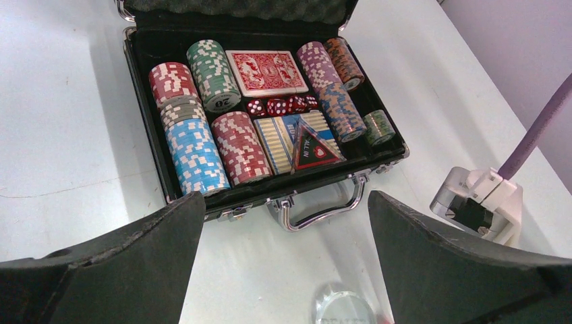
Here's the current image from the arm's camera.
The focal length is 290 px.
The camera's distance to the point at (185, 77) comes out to 273 millimeters.
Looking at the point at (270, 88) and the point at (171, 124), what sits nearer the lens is the point at (171, 124).
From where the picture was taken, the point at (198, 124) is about 255 millimeters away.
